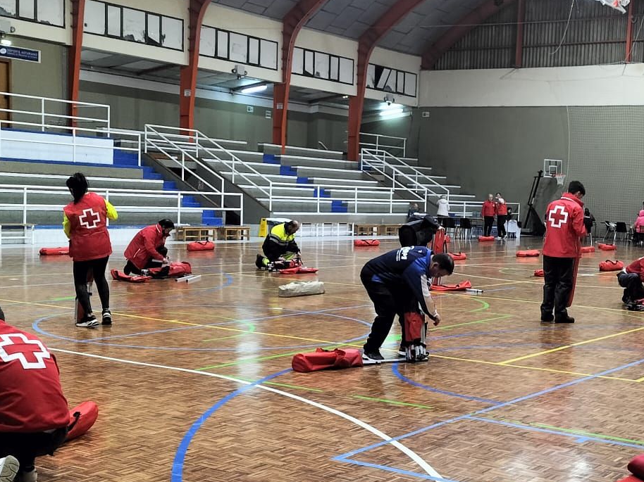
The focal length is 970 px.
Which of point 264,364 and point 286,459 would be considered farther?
point 264,364

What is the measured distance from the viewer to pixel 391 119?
4747 cm

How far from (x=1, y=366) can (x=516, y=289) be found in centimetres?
1357

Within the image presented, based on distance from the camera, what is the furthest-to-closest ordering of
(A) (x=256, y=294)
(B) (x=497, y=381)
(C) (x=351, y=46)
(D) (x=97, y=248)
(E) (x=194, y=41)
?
(C) (x=351, y=46) → (E) (x=194, y=41) → (A) (x=256, y=294) → (D) (x=97, y=248) → (B) (x=497, y=381)

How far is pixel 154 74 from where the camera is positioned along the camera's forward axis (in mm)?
38652

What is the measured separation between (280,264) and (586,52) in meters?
25.6

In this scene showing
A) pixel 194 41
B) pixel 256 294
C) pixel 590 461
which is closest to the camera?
pixel 590 461

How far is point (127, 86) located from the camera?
125ft

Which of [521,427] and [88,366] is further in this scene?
[88,366]

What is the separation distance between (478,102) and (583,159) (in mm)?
5969

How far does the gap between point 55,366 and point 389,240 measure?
28.4 metres

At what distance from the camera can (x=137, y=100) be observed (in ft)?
127

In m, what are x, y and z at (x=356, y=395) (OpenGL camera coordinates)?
(0.31, -1.34, -8.29)

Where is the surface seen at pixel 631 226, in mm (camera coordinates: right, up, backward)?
(12730, 594, -38761)

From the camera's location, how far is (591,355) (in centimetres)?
1046

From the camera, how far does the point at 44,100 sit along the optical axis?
31643 millimetres

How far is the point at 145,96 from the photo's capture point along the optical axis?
38.8 metres

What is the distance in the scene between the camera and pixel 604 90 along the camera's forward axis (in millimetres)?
39926

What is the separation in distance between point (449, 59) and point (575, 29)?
21.4 ft

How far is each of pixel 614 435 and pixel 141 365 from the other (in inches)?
184

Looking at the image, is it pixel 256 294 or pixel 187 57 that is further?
pixel 187 57

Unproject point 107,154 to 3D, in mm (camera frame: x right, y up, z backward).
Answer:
(-6771, 2723, -31923)

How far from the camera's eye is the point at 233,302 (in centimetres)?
1460
